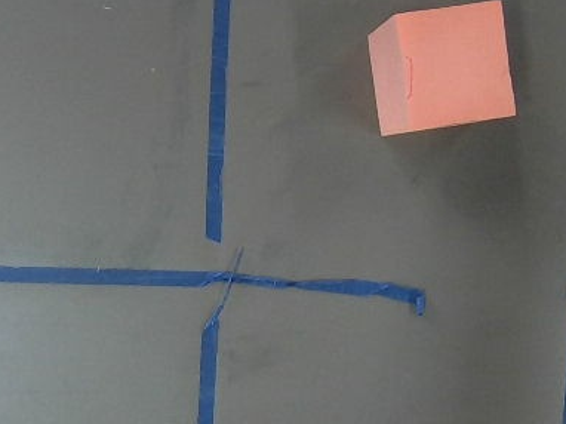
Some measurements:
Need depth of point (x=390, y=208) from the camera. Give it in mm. 435 mm
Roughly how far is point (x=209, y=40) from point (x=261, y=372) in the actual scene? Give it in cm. 20.8 cm
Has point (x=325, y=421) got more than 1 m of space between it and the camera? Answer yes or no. no
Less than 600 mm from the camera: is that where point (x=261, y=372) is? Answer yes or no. yes
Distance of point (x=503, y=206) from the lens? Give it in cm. 44.3 cm
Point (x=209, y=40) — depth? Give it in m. 0.414 m
